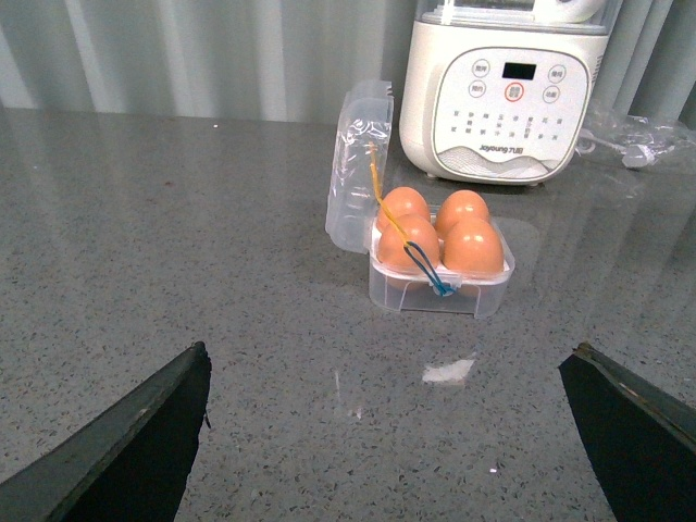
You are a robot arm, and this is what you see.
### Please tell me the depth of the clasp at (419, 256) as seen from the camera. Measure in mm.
279 mm

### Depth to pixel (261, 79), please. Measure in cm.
70.4 cm

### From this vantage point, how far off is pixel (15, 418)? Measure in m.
0.221 m

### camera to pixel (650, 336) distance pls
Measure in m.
0.298 m

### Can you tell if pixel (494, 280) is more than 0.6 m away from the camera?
no

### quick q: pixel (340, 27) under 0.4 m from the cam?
no

